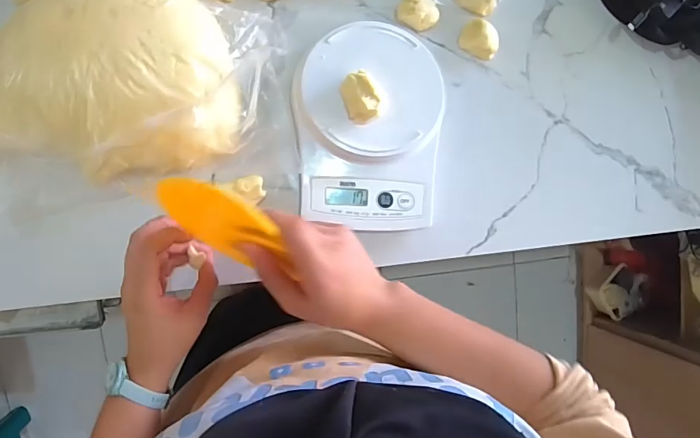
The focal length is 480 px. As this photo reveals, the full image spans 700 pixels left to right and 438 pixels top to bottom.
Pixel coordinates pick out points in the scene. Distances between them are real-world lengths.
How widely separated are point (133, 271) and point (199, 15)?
23.5 cm

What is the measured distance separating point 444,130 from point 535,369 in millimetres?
239

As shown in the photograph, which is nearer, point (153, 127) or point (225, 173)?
point (153, 127)

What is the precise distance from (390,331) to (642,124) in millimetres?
408

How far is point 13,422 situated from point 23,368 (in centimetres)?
17.1

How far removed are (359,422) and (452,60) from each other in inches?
14.61

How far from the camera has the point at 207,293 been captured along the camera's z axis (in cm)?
38.3

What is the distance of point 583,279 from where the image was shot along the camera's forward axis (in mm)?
1324

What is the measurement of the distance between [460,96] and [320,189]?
0.169 meters

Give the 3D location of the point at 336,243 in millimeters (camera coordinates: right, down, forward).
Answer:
(-10, 17, 334)

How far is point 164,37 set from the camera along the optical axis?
0.363 m

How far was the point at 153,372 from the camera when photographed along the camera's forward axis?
34.9 cm

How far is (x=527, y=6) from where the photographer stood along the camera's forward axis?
0.469 m

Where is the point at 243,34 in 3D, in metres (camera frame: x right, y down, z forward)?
(-0.094, -0.172, 0.409)

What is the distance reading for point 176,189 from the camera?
0.970ft

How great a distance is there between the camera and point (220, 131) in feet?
1.222

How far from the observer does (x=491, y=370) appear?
340 millimetres

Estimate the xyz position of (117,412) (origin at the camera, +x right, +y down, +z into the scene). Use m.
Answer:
(-0.191, 0.157, 0.335)

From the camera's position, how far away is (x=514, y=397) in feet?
1.076
